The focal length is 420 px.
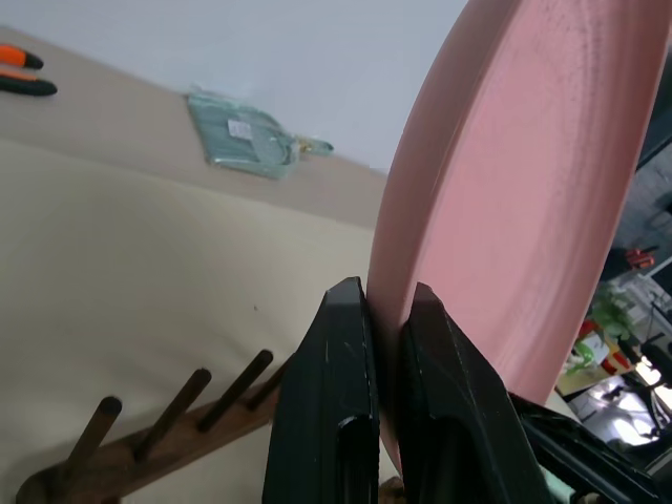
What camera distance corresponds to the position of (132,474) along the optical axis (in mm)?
212

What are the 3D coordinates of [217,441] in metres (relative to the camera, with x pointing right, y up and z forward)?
(-0.074, -0.116, 0.254)

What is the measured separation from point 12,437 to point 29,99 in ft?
1.083

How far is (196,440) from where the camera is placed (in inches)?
9.66

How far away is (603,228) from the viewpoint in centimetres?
21.7

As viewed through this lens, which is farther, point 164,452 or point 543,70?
point 164,452

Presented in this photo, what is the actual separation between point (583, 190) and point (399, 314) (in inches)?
7.38

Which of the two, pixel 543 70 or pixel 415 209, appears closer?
pixel 415 209

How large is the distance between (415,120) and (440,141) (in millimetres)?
10

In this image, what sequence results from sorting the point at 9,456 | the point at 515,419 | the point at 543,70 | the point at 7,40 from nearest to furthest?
the point at 515,419
the point at 543,70
the point at 9,456
the point at 7,40

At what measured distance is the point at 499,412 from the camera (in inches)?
2.45

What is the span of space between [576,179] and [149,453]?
26.7 cm

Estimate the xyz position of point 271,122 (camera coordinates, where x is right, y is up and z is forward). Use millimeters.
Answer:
(-98, 199, 617)

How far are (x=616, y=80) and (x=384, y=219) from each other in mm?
172

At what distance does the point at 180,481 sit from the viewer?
22.6 centimetres

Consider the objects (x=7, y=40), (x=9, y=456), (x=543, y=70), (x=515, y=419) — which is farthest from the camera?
(x=7, y=40)

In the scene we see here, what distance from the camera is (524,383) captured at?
0.201 metres

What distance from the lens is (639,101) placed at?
189 millimetres

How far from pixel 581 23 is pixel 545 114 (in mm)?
33

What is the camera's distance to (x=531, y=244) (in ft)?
0.654

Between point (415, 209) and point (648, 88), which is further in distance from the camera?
point (648, 88)

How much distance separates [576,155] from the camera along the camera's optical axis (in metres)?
0.199

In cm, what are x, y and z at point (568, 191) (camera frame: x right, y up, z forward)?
(11.7, 3.2, 20.6)
